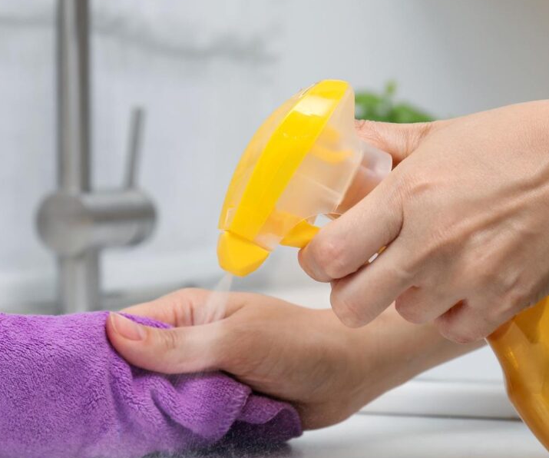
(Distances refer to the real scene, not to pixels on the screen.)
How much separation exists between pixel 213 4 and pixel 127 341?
26.6 inches

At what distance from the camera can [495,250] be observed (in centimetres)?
34

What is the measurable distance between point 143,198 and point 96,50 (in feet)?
0.58

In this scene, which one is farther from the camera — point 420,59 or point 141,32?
point 420,59

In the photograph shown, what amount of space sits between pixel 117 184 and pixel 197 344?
0.49m

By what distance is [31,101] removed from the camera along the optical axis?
797mm

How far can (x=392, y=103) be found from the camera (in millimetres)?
1027

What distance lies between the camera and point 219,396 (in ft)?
1.32

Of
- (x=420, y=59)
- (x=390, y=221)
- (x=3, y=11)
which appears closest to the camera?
(x=390, y=221)

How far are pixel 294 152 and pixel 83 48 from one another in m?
0.45

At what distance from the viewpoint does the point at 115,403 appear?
0.39 meters

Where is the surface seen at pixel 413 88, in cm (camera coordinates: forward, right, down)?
(133, 18, -18)

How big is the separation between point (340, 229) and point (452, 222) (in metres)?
0.04

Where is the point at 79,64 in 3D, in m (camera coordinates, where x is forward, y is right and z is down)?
(0.74, -0.14, -0.12)

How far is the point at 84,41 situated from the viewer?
740 millimetres

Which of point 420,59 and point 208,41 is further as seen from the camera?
point 420,59

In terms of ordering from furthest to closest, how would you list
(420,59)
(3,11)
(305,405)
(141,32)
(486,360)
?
1. (420,59)
2. (141,32)
3. (3,11)
4. (486,360)
5. (305,405)

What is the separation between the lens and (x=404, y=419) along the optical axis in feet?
1.63

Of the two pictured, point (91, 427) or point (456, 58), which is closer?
point (91, 427)

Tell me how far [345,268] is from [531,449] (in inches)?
5.5

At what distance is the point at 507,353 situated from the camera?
0.38 meters

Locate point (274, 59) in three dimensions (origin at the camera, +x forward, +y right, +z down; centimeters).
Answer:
(109, 0, -18)

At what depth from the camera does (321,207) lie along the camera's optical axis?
1.14 feet
